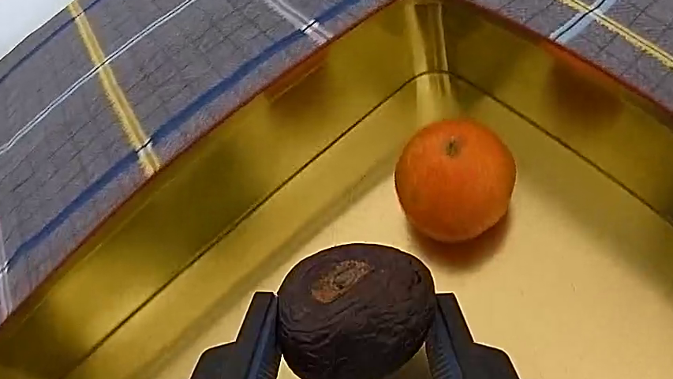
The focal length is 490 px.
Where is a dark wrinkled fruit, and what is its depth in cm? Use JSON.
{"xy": [354, 327], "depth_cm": 10.4}
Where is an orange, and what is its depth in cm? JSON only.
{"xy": [455, 181], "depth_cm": 14.8}
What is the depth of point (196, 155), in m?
0.16
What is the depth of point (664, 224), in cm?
14.9
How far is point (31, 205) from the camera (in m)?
0.23
